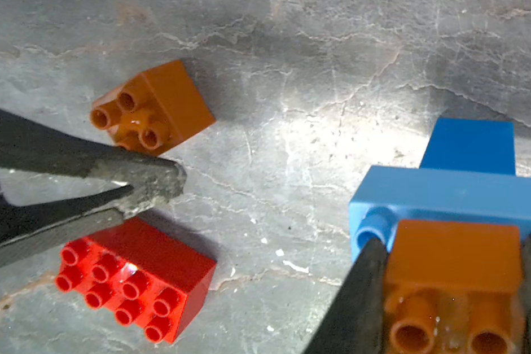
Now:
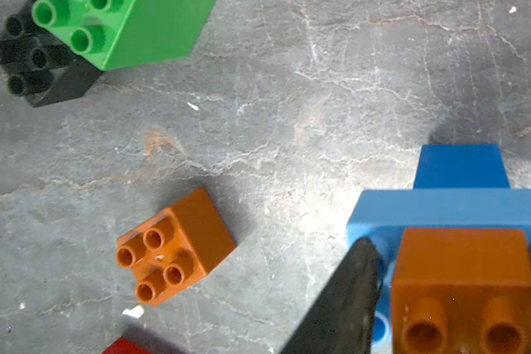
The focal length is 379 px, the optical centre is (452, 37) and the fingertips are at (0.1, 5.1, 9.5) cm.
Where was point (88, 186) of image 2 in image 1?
[63, 56]
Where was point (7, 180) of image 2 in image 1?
out of view
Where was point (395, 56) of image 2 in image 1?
out of view
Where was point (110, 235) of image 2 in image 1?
[89, 105]
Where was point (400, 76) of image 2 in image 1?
out of view
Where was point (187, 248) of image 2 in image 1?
[163, 113]
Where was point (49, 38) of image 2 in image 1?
out of view
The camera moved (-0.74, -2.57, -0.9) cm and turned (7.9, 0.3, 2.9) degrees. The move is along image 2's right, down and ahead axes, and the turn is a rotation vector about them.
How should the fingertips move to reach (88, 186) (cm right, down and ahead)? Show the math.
In image 1: (63, 56)
Lens distortion: small, but non-square pixels can throw off triangulation
Depth ≈ 18.5 cm
Right of the camera ≈ -17.8 cm
Down from the camera ≈ 6.8 cm
From the fingertips = (right, down, depth) - fingertips = (-17.8, 6.8, 18.5) - (0.1, 5.1, 9.5) = (-17.9, 1.7, 9.0) cm
Between the fingers? no
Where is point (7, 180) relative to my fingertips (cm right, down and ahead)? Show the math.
In image 1: out of view, so can't triangulate
Depth ≈ 19.0 cm
Right of the camera ≈ -22.4 cm
Down from the camera ≈ 6.7 cm
From the fingertips = (right, down, depth) - fingertips = (-22.4, 6.7, 19.0) - (0.1, 5.1, 9.5) = (-22.5, 1.6, 9.5) cm
Between the fingers? no
